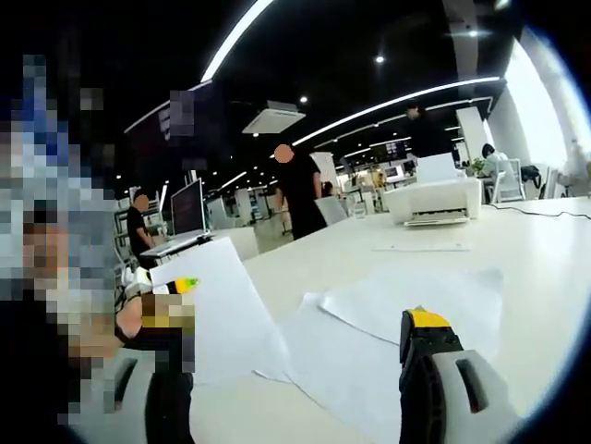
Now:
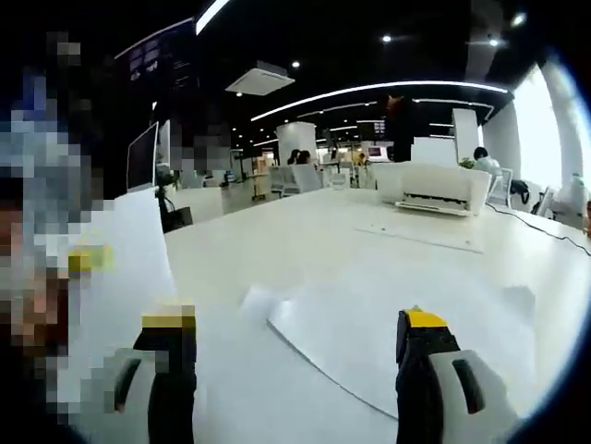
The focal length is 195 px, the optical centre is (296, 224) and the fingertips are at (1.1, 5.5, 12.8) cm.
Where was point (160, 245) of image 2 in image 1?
[241, 271]
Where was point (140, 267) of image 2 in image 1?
[228, 285]
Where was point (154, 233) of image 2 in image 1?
[234, 264]
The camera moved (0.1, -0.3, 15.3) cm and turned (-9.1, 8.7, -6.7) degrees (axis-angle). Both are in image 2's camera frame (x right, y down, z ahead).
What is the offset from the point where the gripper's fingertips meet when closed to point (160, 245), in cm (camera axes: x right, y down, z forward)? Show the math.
Match in image 1: (241, 271)
Lens distortion: too large to triangulate
Depth by eye: about 19.4 cm
Right of the camera: about -16.6 cm
Down from the camera: about 2.6 cm
From the fingertips = (right, down, depth) - fingertips = (-16.6, 2.6, 19.4) - (1.1, 5.5, 12.8) = (-17.7, -2.9, 6.6) cm
Would the fingertips close on that exact spot? no
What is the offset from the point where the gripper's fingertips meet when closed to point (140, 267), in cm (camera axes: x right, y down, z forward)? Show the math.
Match in image 1: (228, 285)
Lens distortion: too large to triangulate
Depth by eye: about 17.1 cm
Right of the camera: about -18.3 cm
Down from the camera: about 5.1 cm
From the fingertips = (right, down, depth) - fingertips = (-18.3, 5.1, 17.1) - (1.1, 5.5, 12.8) = (-19.4, -0.4, 4.3) cm
Would the fingertips close on that exact spot? no
